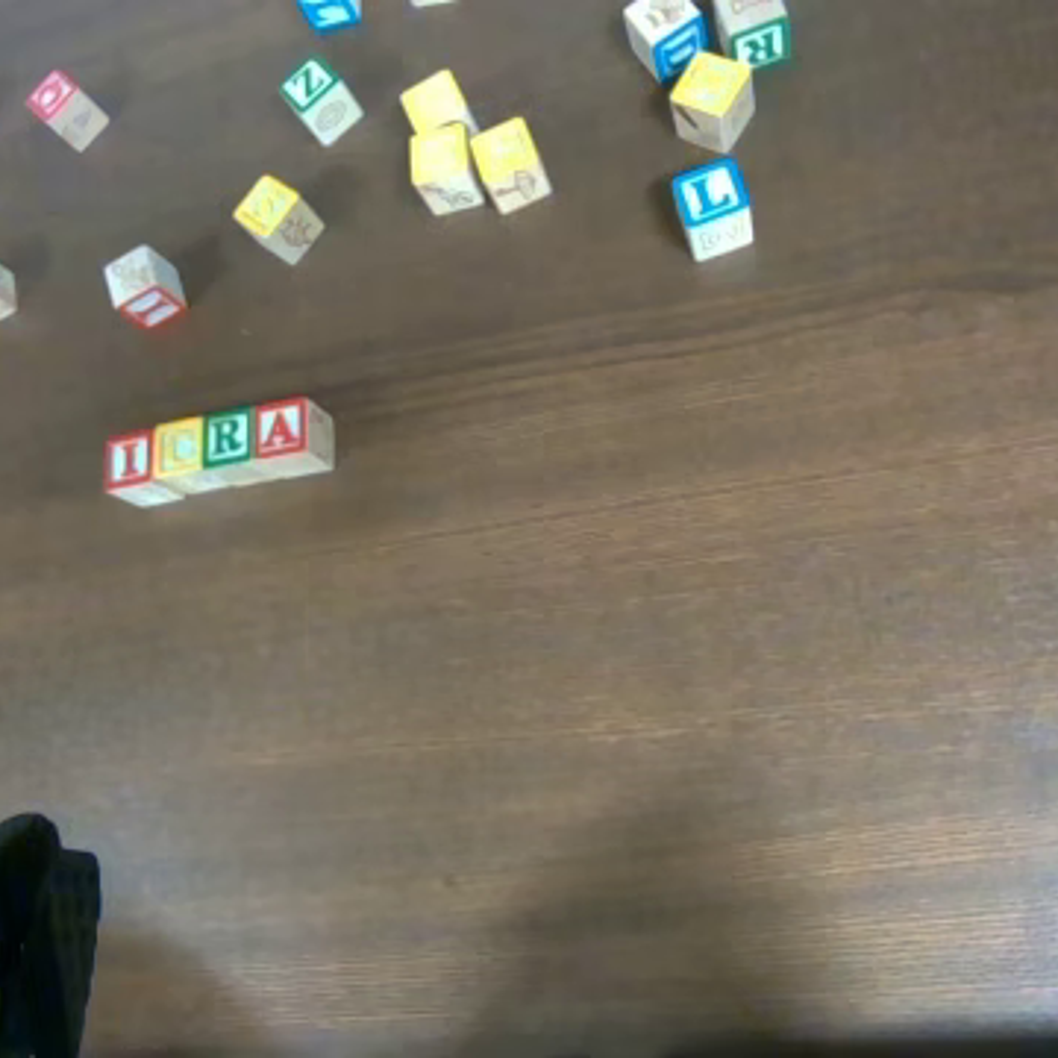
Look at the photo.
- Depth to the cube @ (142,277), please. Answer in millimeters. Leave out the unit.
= 540
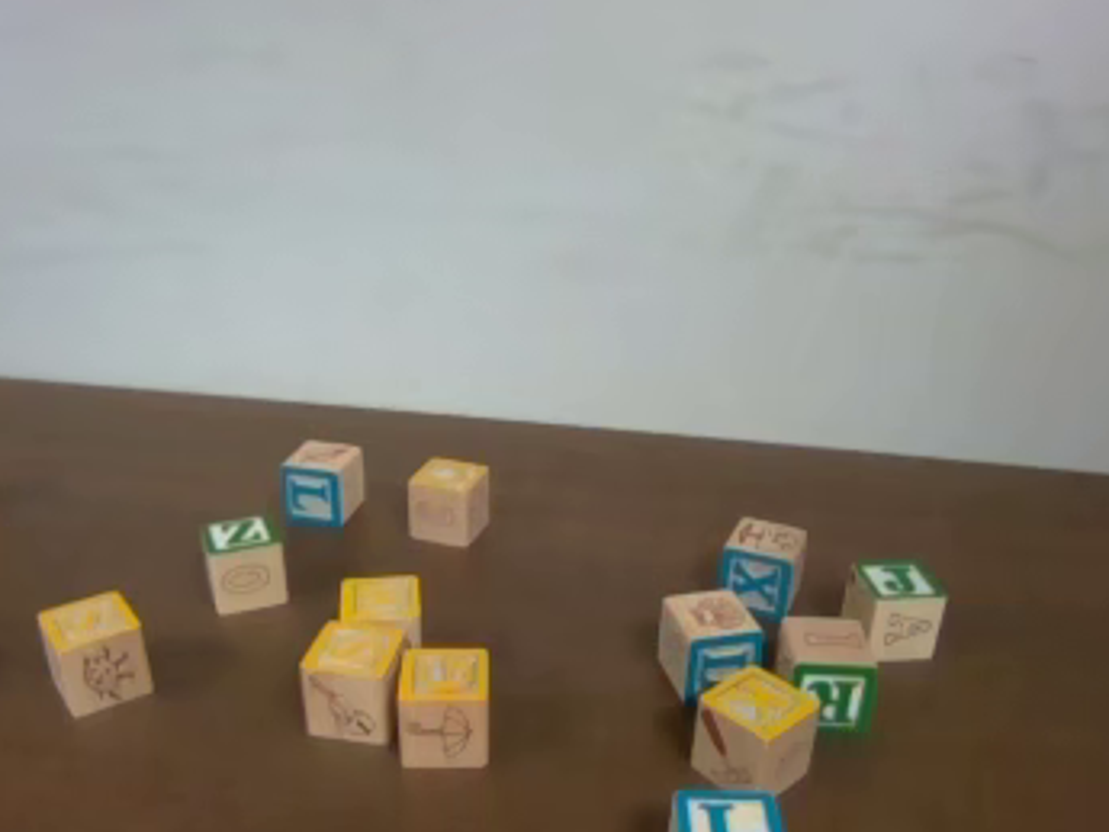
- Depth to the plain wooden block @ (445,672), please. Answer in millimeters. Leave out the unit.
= 366
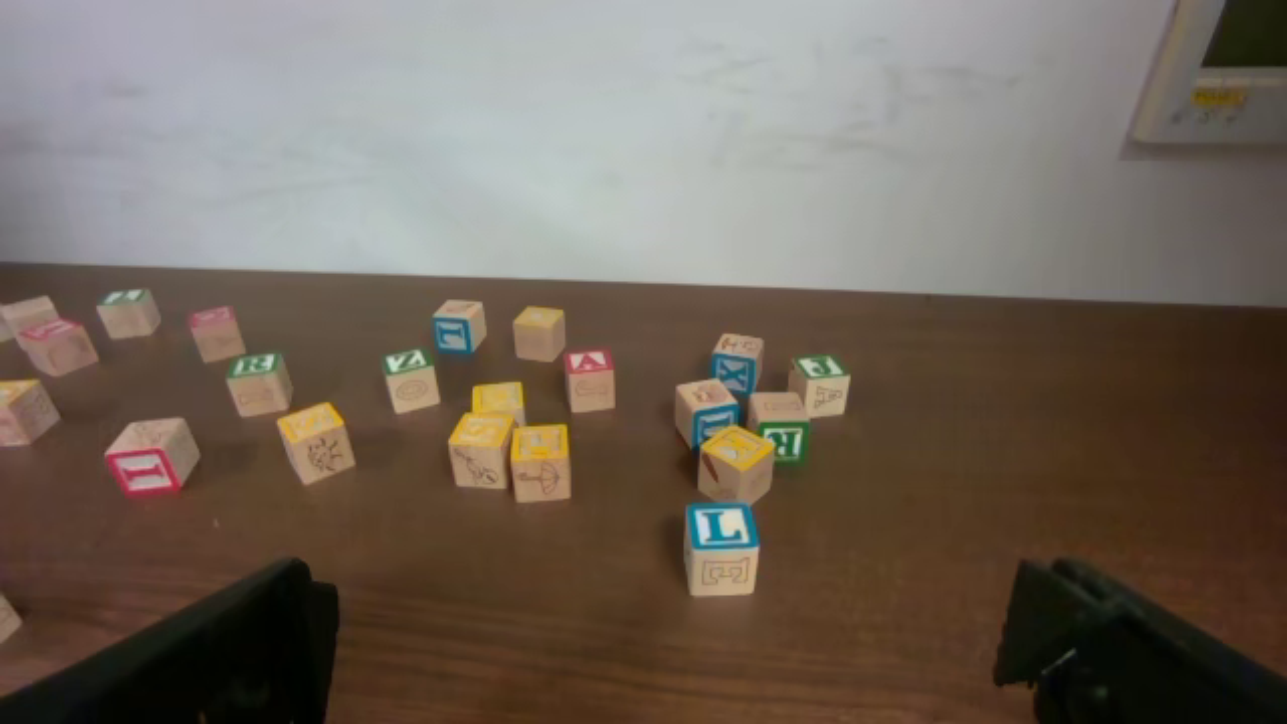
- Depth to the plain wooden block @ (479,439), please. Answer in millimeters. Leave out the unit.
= 365
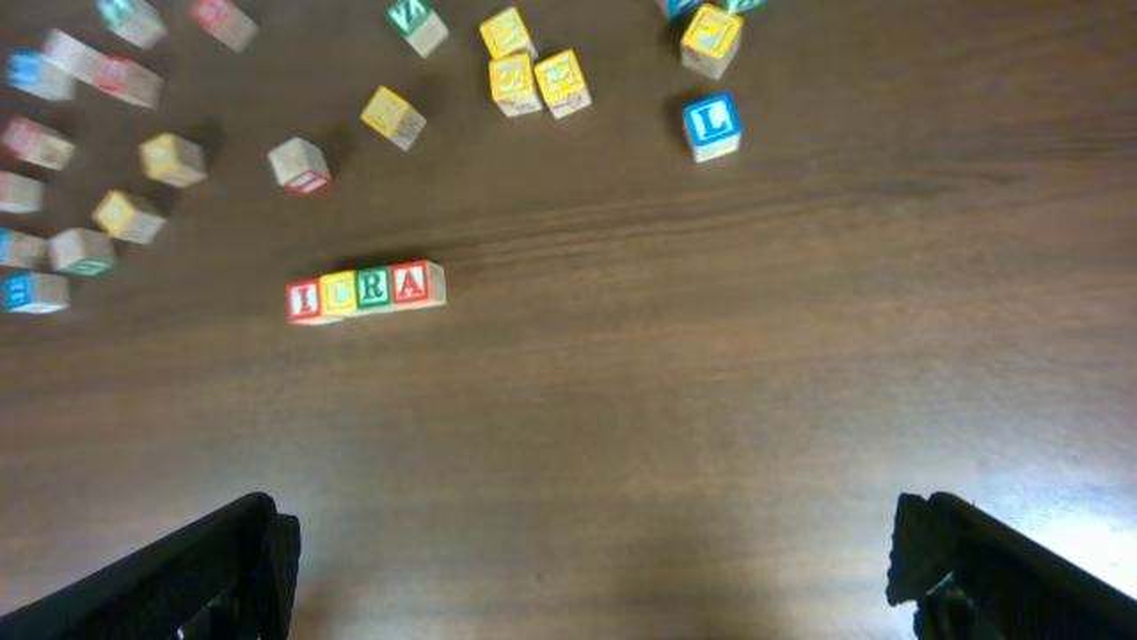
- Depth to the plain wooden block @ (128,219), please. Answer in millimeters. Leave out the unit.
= 493
